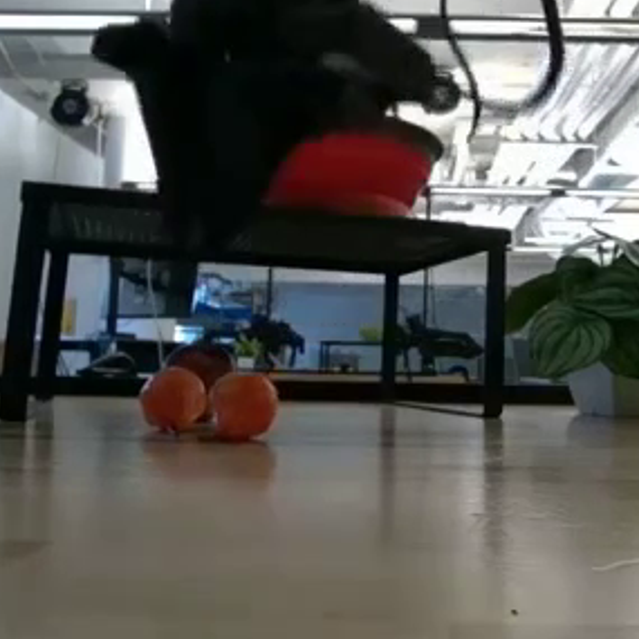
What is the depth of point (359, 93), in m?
0.36
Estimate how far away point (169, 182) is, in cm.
32.7
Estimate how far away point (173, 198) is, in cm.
32.9
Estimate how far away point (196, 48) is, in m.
0.33
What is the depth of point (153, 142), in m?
0.33
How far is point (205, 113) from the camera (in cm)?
34.1
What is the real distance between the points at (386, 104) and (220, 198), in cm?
8.0
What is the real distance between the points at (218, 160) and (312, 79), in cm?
5.1
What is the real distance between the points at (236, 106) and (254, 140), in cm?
2.1
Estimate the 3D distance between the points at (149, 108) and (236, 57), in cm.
4.5
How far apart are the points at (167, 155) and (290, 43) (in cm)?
9.5
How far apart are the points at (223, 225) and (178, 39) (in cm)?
9.1
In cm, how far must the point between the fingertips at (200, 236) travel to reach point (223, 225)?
2.1
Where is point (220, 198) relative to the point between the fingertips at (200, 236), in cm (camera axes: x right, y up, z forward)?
1.4, 1.4, -2.2
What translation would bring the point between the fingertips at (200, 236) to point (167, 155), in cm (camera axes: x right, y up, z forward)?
-1.5, 3.6, -0.1
